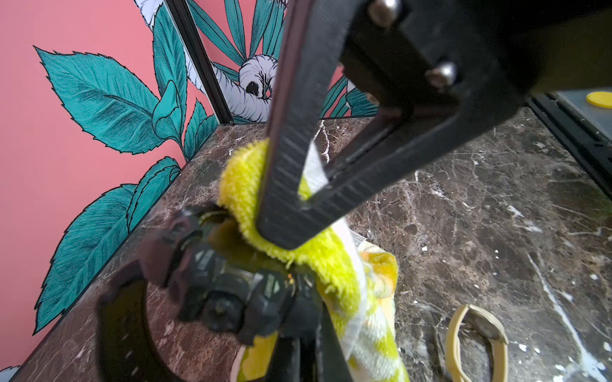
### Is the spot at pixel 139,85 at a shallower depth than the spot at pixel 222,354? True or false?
False.

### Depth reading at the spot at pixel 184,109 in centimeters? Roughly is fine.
58 cm.

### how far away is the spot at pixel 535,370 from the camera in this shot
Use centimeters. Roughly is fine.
21 cm.

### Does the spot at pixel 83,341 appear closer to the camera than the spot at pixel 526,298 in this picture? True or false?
False.

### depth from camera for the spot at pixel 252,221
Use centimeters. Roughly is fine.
7 cm.

